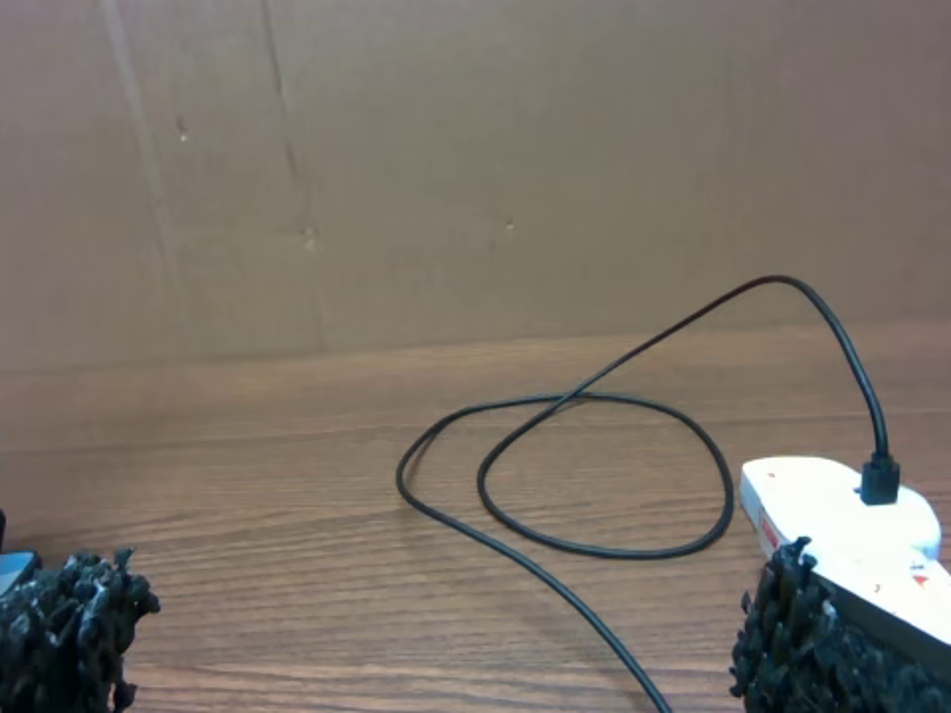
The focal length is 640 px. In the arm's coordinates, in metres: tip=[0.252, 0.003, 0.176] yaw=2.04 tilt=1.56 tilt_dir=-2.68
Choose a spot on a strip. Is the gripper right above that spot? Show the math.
Strip: pixel (864, 545)
Spot straight below the gripper: below the picture
Error right in the picture ~ 0.164 m
Error up in the picture ~ 0.137 m
Picture right, in the arm's axes = (cos(yaw), sin(yaw)) = (cos(2.04), sin(2.04)) = (-0.452, 0.892)
Picture up, in the arm's axes = (-sin(yaw), cos(yaw)) = (-0.892, -0.452)
Move = error right * picture right + error up * picture up = 0.164 * (-0.452, 0.892) + 0.137 * (-0.892, -0.452) = (-0.196, 0.084) m
Goal = tip + move = (0.252, 0.003) + (-0.196, 0.084) = (0.056, 0.087) m
Distance to move = sqrt((-0.196)**2 + 0.084**2) = 0.213 m
Lined up (within 0.02 m)? 0.213 >= 0.02, so no
